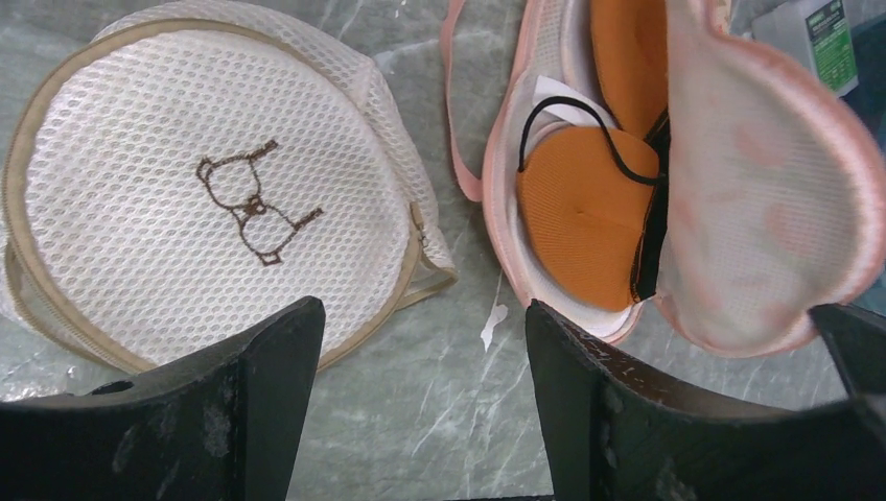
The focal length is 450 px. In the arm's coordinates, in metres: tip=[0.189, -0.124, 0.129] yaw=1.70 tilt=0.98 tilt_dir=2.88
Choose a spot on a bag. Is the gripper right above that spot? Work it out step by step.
Bag: pixel (216, 185)
Going straight down, the gripper lands at: (347, 286)
Error right in the image ≈ -0.058 m
Error up in the image ≈ 0.046 m
Image right, in the arm's axes = (cos(yaw), sin(yaw)) = (cos(1.70), sin(1.70)) = (-0.129, 0.992)
Image up, in the arm's axes = (-sin(yaw), cos(yaw)) = (-0.992, -0.129)
Move = error right × image right + error up × image up = -0.058 × (-0.129, 0.992) + 0.046 × (-0.992, -0.129) = (-0.038, -0.063) m
Goal = tip + move = (0.189, -0.124) + (-0.038, -0.063) = (0.151, -0.187) m
Distance to move = √((-0.038)² + (-0.063)²) = 0.074 m
Lined up (within 0.02 m)? 0.074 ≥ 0.02, so no
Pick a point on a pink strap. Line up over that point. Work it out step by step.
Pink strap: pixel (471, 187)
Going straight down, the gripper lands at: (347, 286)
Error right in the image ≈ 0.092 m
Error up in the image ≈ 0.059 m
Image right, in the arm's axes = (cos(yaw), sin(yaw)) = (cos(1.70), sin(1.70)) = (-0.129, 0.992)
Image up, in the arm's axes = (-sin(yaw), cos(yaw)) = (-0.992, -0.129)
Move = error right × image right + error up × image up = 0.092 × (-0.129, 0.992) + 0.059 × (-0.992, -0.129) = (-0.070, 0.084) m
Goal = tip + move = (0.189, -0.124) + (-0.070, 0.084) = (0.119, -0.040) m
Distance to move = √((-0.070)² + 0.084²) = 0.109 m
Already lined up (within 0.02 m)? 0.109 ≥ 0.02, so no
